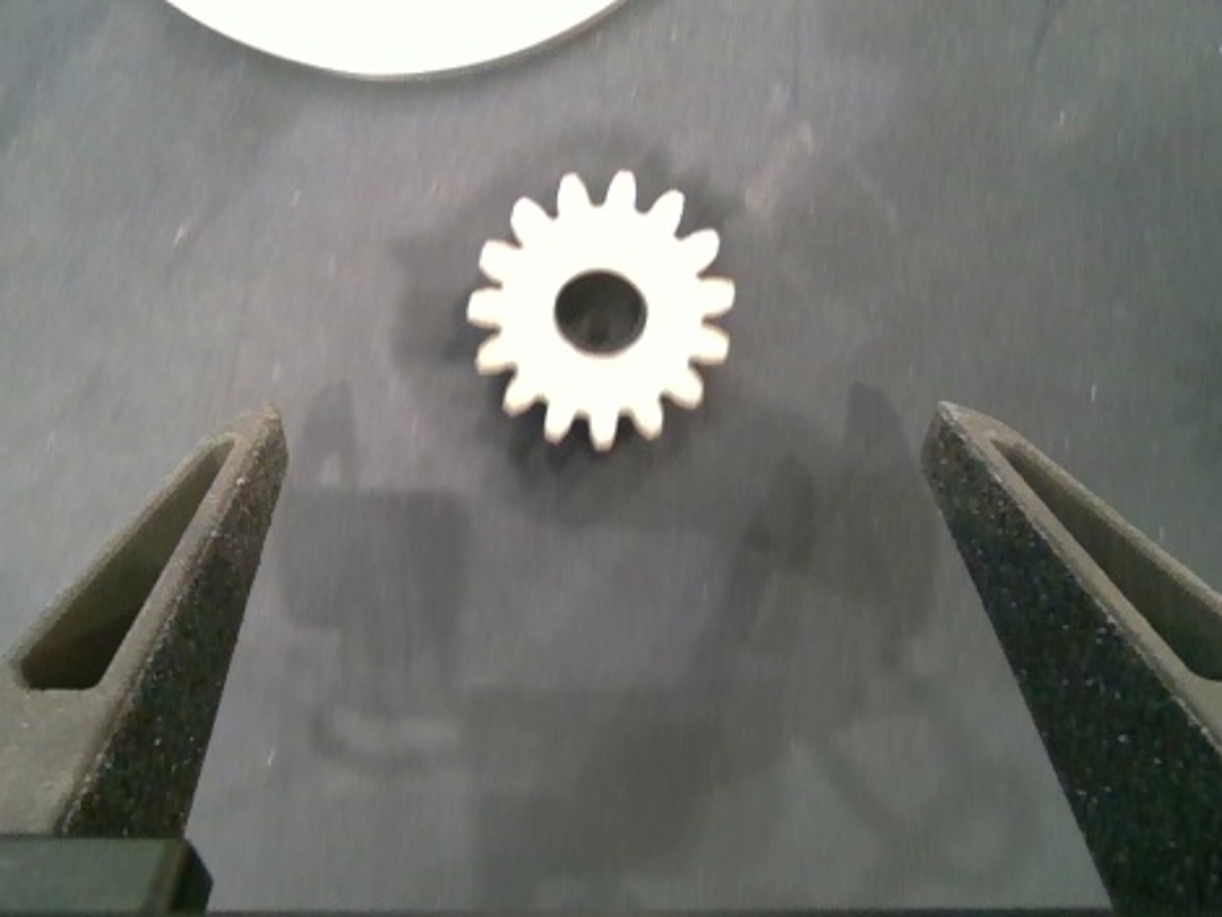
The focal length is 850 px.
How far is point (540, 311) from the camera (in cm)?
13.9
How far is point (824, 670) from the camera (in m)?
0.17
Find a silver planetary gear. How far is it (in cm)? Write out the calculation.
Location: (611, 363)
Opposite edges: (584, 417), (622, 173)
Apparent span = √((622 - 584)² + (417 - 173)²) = 247 px
True span ≈ 4.1 cm
Depth = focal length × true span / apparent span = 850 × 4.1 / 247 = 14.1 cm
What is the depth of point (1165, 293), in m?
0.15
